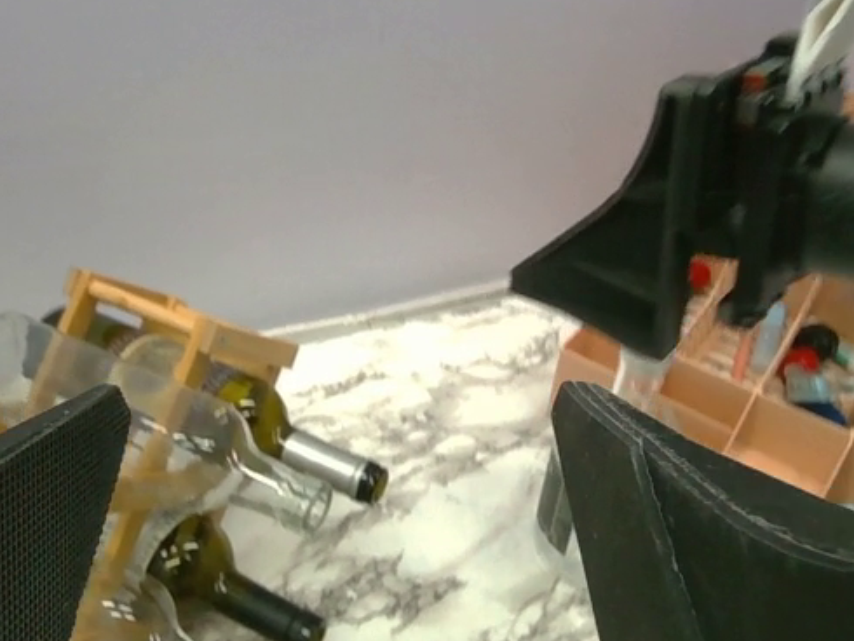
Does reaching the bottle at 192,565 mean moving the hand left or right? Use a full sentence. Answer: In the photo, the bottle at 192,565 is found to the left of the gripper.
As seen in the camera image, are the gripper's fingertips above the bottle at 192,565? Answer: Yes.
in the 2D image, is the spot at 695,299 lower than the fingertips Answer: No.
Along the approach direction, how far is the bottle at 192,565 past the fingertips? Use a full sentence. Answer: The gripper's remaining advance to be level with the bottle at 192,565 is 11 centimeters.
